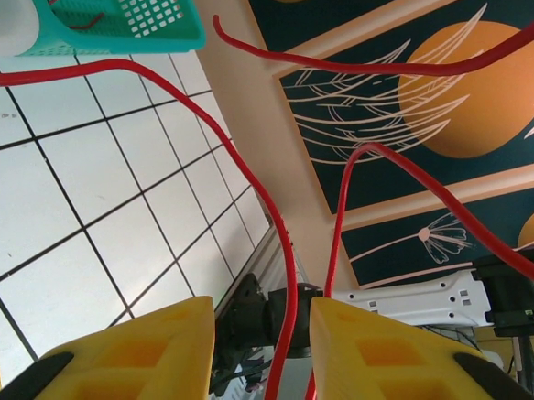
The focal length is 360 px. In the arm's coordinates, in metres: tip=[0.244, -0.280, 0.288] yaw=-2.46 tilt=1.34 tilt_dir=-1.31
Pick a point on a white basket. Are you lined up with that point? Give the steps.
White basket: pixel (2, 22)
Where the gripper would land, going straight down: left of the picture
Gap right in the picture ≈ -0.055 m, ignoring height (the point only appears right of the landing spot because of the viewpoint)
Gap up in the picture ≈ 0.211 m
Picture right, in the arm's axes = (cos(yaw), sin(yaw)) = (cos(-2.46), sin(-2.46)) = (-0.777, -0.630)
Picture up, in the arm's axes = (-sin(yaw), cos(yaw)) = (0.630, -0.777)
Move = gap right × picture right + gap up × picture up = -0.055 × (-0.777, -0.630) + 0.211 × (0.630, -0.777) = (0.176, -0.129) m
Target = tip + move = (0.244, -0.280) + (0.176, -0.129) = (0.420, -0.409) m
Distance to move = √(0.176² + (-0.129)²) = 0.218 m
Lined up (within 0.02 m)? 0.218 ≥ 0.02, so no
